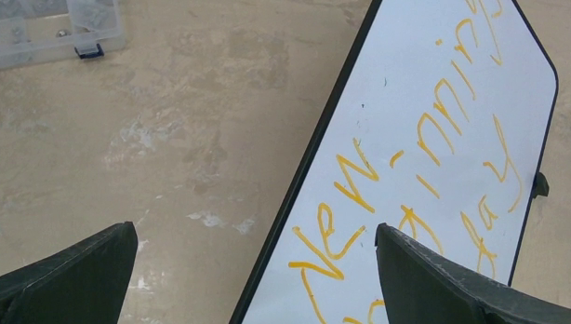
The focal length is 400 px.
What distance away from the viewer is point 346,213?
27.3 centimetres

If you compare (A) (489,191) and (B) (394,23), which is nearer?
(B) (394,23)

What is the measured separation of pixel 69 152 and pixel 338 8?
36.6cm

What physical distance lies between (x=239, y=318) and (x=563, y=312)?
177mm

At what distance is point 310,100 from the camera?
1.555 ft

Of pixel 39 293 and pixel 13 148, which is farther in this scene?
pixel 13 148

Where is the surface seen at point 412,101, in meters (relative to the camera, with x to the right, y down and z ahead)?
(0.100, -0.048, 0.318)

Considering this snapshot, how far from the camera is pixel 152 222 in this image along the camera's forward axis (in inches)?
16.05

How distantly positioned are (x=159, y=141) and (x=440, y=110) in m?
0.29

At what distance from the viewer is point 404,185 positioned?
31.1 cm

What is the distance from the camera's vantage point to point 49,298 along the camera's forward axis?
8.9cm

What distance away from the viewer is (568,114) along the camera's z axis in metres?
0.52

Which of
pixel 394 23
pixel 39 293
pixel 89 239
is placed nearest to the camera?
pixel 39 293

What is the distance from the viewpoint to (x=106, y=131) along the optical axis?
43.0cm

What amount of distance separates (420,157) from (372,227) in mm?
77

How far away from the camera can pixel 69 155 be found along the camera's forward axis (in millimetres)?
417

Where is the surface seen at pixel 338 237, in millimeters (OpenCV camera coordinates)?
(35, 51, 268)

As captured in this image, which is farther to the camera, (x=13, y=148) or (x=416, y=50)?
(x=13, y=148)

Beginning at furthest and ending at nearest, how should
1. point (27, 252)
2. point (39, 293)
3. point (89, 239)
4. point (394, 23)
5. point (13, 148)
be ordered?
point (13, 148)
point (27, 252)
point (394, 23)
point (89, 239)
point (39, 293)

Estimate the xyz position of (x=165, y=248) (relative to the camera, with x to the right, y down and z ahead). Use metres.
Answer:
(-0.123, 0.088, 0.402)

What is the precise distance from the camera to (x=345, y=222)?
272 millimetres

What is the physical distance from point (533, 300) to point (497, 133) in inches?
14.00

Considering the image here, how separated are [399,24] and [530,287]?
331mm
